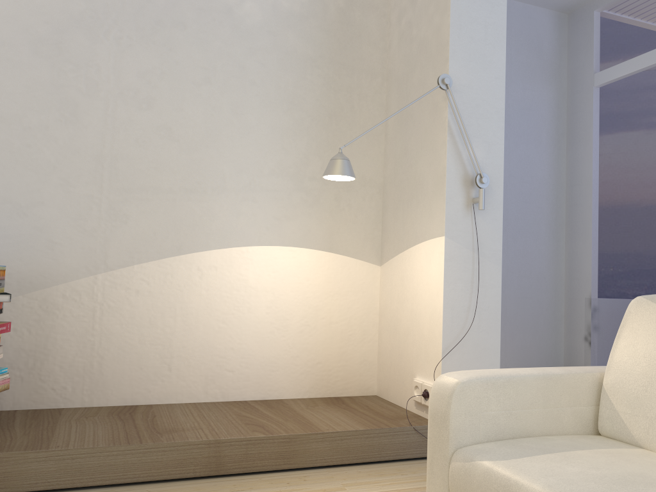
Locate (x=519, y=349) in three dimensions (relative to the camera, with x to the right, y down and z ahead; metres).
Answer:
(1.78, 0.96, 5.28)

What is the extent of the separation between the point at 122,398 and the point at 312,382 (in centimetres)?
104

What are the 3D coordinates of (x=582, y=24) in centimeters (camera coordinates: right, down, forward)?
(245, -214, 548)

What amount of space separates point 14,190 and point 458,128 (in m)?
2.23

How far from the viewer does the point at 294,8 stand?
3.36 m

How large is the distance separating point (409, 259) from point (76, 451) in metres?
1.86

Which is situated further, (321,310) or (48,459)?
(321,310)

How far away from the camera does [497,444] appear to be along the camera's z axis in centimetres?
170

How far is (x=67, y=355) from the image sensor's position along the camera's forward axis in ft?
9.32

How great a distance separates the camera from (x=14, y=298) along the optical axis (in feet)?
9.09

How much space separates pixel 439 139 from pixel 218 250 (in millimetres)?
1330

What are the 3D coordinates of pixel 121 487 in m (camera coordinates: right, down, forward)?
(-0.81, 0.95, 2.24)

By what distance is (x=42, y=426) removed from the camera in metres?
2.48

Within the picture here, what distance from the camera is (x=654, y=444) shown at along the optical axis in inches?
65.5

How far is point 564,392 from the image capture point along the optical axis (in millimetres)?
1868

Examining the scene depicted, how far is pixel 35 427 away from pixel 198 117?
5.66 ft

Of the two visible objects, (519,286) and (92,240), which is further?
(519,286)

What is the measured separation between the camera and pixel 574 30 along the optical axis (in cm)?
557

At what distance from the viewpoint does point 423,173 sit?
307cm

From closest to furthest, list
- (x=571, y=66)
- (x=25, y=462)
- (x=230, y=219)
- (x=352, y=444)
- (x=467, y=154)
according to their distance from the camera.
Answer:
1. (x=25, y=462)
2. (x=352, y=444)
3. (x=467, y=154)
4. (x=230, y=219)
5. (x=571, y=66)

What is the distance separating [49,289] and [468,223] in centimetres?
213

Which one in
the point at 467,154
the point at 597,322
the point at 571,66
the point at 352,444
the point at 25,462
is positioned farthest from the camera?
the point at 571,66

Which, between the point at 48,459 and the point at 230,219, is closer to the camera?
the point at 48,459
